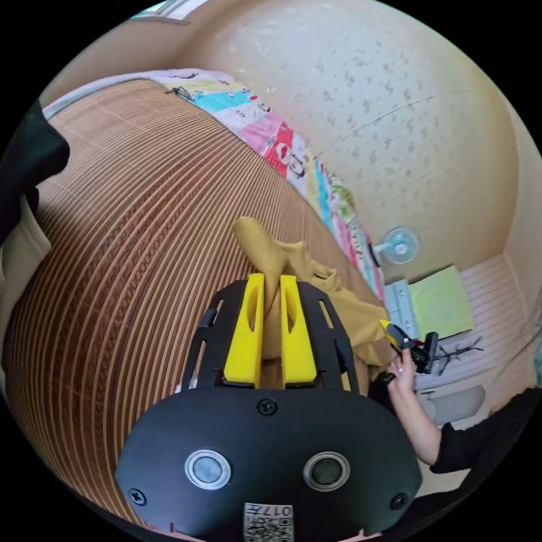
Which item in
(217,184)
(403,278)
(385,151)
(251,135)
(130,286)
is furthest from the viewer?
(403,278)

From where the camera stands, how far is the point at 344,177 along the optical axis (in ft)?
3.564

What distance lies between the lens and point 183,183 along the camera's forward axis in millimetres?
223

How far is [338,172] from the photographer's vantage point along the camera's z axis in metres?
1.063

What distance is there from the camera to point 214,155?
292 mm

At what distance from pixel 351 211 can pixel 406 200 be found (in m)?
0.701

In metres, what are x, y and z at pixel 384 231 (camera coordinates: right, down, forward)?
(1.164, -0.417, 1.441)

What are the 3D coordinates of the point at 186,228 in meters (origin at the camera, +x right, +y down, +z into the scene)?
(-0.118, -0.060, 0.208)

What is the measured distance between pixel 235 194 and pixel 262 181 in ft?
0.408

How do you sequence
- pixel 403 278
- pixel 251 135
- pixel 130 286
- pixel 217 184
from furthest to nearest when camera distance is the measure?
pixel 403 278 → pixel 251 135 → pixel 217 184 → pixel 130 286

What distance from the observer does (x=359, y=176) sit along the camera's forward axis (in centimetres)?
105.0

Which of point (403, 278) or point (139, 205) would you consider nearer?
point (139, 205)

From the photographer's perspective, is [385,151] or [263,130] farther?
[385,151]

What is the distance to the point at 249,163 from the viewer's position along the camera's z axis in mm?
373

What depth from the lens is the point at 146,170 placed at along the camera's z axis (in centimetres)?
17.9

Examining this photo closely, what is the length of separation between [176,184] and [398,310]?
2.552 meters

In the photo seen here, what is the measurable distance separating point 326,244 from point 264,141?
17.18 inches

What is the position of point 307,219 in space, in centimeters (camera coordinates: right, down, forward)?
(11.5, -16.2, 49.7)

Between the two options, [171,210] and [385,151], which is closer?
[171,210]

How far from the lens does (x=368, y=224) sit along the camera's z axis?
55.62 inches

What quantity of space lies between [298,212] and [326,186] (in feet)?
1.895

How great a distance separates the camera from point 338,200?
94.0 centimetres

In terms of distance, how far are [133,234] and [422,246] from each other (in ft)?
7.776
